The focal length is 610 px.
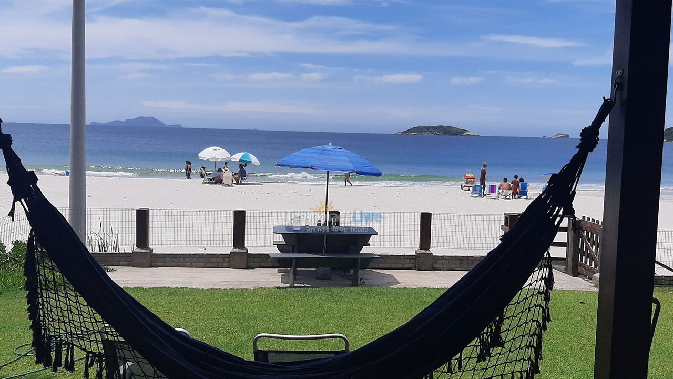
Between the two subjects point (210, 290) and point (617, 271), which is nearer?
point (617, 271)

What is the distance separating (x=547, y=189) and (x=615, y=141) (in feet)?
1.05

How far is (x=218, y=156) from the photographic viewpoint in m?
30.5

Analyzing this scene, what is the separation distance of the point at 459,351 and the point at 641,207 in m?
0.83

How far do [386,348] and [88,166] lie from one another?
46.7m

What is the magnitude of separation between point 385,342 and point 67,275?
1.38m

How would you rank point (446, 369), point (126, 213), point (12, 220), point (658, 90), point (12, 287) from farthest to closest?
point (126, 213)
point (12, 287)
point (446, 369)
point (12, 220)
point (658, 90)

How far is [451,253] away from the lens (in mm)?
9406

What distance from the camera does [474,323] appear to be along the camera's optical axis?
88.5 inches

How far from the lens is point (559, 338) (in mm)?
5168

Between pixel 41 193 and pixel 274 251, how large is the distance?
23.3 ft

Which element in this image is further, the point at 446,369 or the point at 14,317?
the point at 14,317

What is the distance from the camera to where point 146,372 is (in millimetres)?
3039

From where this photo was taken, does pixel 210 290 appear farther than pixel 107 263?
No

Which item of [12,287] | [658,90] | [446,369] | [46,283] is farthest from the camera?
[12,287]

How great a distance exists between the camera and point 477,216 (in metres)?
15.3

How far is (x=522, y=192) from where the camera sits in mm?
23391

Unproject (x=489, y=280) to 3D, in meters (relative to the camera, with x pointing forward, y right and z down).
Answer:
(2.32, 0.59, 0.35)

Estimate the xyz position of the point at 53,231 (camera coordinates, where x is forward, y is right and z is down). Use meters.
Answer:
(2.70, -1.26, 0.19)

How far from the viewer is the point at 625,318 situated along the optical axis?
217cm

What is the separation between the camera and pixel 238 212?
869 centimetres

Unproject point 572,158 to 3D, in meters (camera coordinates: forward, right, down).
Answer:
(2.43, 0.94, -0.12)

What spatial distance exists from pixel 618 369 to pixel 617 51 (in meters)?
1.14
